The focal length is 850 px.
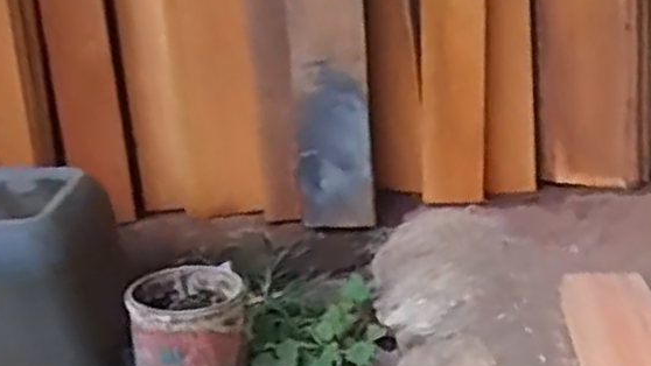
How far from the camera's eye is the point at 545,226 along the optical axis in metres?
1.565

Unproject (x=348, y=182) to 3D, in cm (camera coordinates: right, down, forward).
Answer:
(4.8, 0.0, 171.4)

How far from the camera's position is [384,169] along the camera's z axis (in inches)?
69.03

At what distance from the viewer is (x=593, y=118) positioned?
5.765ft

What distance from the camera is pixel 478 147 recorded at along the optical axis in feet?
5.786

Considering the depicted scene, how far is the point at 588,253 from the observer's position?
1469mm

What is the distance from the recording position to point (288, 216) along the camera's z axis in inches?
69.18

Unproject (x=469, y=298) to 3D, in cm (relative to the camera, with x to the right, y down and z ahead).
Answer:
(23.3, 18.7, 134.3)

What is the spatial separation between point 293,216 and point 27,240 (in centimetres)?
57.9

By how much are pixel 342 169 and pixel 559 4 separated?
55.9 centimetres

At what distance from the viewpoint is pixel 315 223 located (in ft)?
5.714

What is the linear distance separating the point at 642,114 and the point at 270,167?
0.789 meters

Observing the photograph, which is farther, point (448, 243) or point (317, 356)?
point (448, 243)

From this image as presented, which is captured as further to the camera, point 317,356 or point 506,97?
point 506,97

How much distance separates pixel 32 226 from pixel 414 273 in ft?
2.114

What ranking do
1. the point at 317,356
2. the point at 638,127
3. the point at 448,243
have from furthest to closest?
the point at 638,127, the point at 448,243, the point at 317,356

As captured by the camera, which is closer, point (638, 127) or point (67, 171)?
point (67, 171)

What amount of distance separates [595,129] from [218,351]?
0.937 m

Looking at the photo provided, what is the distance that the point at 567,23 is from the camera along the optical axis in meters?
1.722

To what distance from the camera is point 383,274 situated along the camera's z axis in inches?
64.24

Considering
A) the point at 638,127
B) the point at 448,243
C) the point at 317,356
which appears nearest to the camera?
the point at 317,356

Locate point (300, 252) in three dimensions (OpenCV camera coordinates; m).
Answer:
(-0.048, 0.139, 1.701)

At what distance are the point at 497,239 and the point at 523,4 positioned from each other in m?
0.521
